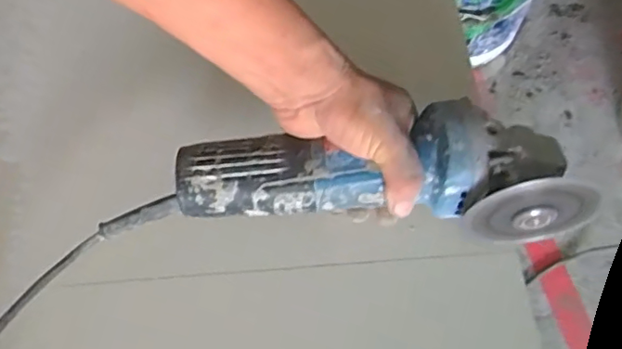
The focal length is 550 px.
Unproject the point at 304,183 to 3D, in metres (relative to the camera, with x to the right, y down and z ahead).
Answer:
(-0.004, 0.006, 0.377)

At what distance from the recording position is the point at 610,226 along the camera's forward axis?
829 millimetres

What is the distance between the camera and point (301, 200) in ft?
1.255

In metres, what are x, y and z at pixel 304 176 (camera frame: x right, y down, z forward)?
(-0.005, 0.002, 0.377)

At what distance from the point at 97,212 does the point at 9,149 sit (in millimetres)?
99

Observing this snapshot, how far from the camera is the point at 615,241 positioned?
0.784 m

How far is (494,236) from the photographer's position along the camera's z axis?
0.403 metres

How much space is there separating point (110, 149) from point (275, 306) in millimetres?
203

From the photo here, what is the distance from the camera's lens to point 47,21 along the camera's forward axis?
1.782 feet

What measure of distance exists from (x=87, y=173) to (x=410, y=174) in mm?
285

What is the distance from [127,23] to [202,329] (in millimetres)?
305

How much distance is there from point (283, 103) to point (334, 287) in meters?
0.201

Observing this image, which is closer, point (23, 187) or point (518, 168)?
point (518, 168)

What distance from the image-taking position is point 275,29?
317mm

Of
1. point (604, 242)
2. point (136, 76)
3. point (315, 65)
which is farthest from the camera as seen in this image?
point (604, 242)

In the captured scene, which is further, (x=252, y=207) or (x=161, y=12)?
(x=252, y=207)

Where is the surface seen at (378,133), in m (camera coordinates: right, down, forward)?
(0.043, -0.026, 0.351)

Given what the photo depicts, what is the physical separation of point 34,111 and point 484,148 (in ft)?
1.289

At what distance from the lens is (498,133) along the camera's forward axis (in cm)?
36.7

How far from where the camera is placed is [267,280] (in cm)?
48.5

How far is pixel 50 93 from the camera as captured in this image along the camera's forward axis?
0.512 meters

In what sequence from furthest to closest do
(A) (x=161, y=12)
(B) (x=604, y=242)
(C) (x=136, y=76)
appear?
(B) (x=604, y=242)
(C) (x=136, y=76)
(A) (x=161, y=12)

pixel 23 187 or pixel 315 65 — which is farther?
pixel 23 187
